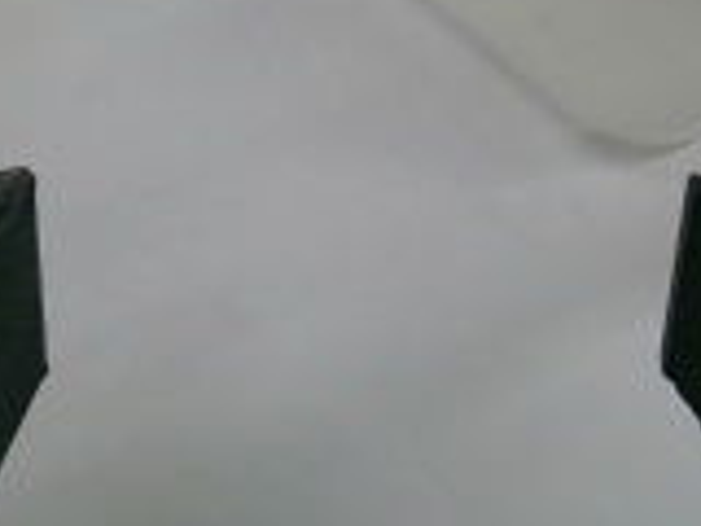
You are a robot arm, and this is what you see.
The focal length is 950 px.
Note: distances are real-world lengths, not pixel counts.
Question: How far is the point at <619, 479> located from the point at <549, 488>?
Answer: 1.3 cm

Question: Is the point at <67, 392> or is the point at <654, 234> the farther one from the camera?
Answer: the point at <654, 234>

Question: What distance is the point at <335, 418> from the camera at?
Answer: 18.1 cm

